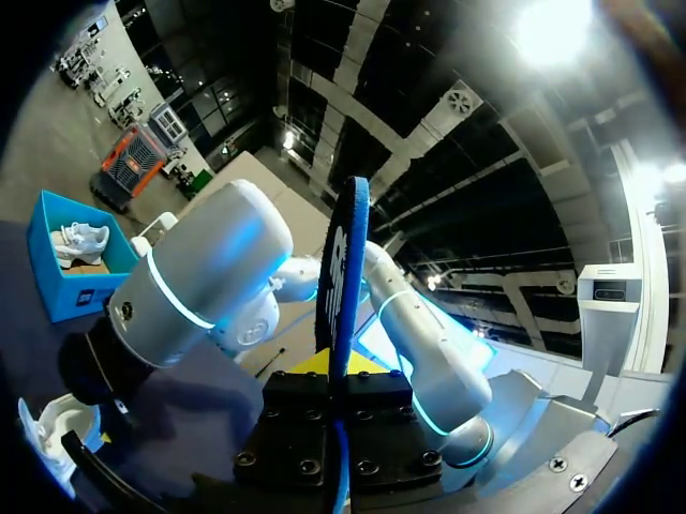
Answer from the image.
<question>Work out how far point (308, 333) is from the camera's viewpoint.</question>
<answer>201.5 centimetres, roughly.</answer>
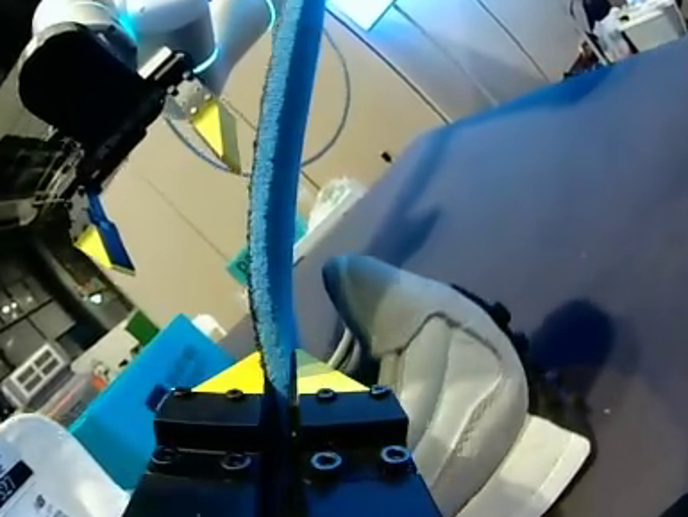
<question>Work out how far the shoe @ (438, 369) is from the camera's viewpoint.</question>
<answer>10.5 centimetres, roughly.</answer>
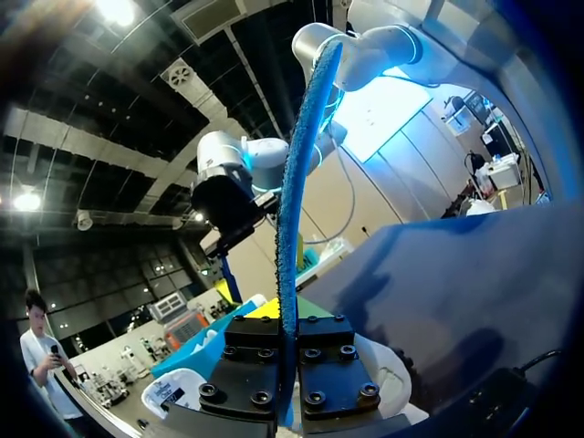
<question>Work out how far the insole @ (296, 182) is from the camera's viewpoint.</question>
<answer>6.5 centimetres, roughly.</answer>
